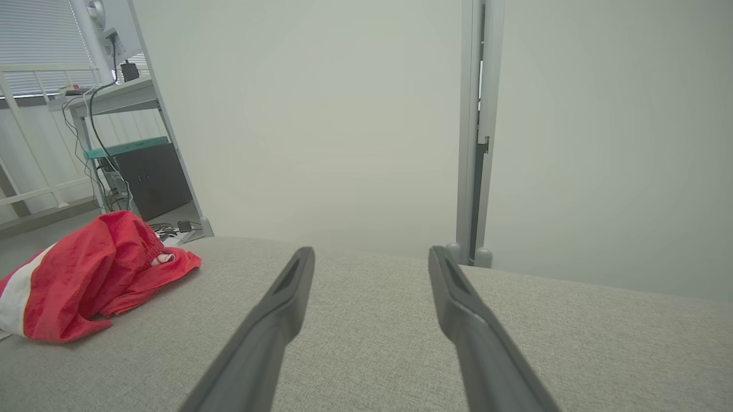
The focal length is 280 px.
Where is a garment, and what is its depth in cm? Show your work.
Pixel: (86, 275)
Opposite edges: (63, 238), (114, 315)
Size in pixels = sqrt((114 - 63)^2 + (315 - 238)^2) = 92 px
Real size: about 11.4 cm
Depth = focal length * real size / size in pixels = 280 * 11.4 / 92 = 34.7 cm
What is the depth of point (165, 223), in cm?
185.9
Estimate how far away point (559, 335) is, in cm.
26.8
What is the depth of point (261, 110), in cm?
80.9
